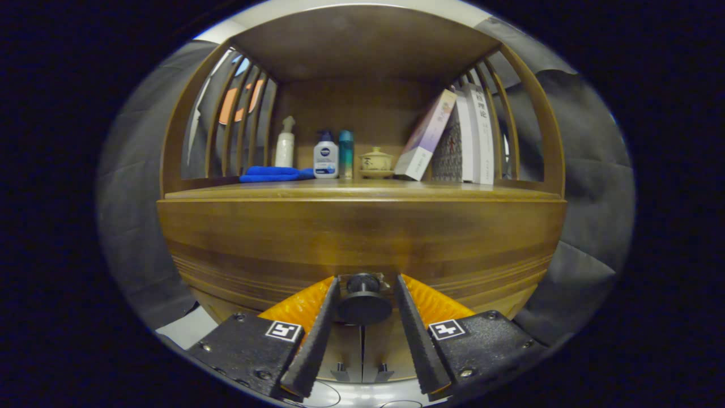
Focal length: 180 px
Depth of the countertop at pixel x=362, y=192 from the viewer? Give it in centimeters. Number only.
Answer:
14.4
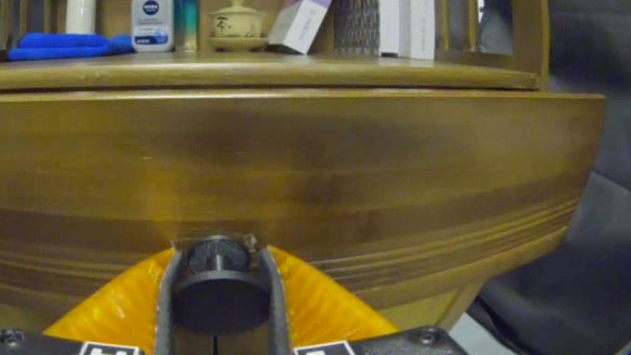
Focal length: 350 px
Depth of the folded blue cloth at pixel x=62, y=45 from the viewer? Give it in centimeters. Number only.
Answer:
30.2
